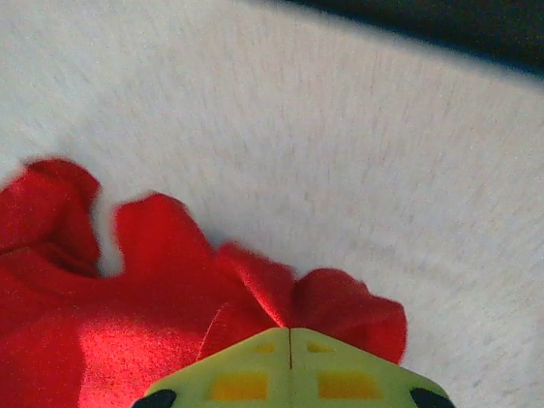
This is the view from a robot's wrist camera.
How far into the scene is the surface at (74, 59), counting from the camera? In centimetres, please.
40.2
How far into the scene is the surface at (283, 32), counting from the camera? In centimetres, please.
36.7
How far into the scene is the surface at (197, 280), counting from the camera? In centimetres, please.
27.4
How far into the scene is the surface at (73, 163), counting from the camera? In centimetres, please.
36.9
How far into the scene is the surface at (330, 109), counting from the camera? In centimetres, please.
34.0
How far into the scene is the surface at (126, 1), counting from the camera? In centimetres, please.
40.9
